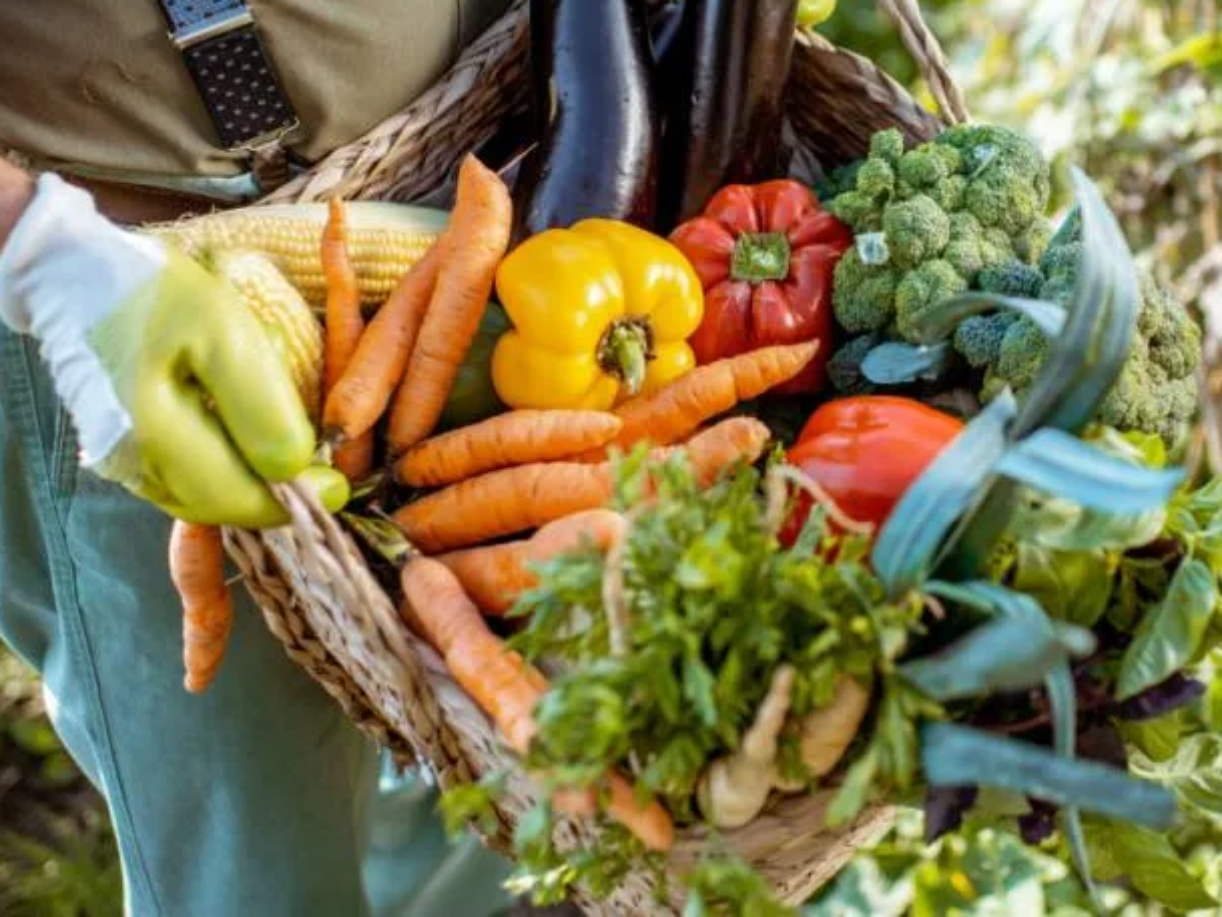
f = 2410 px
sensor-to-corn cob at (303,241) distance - 103.5 centimetres
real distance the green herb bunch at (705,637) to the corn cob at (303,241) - 30.6 centimetres
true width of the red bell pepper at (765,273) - 7.1 centimetres
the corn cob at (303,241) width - 4.3 centimetres
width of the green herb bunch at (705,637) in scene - 13.3 centimetres
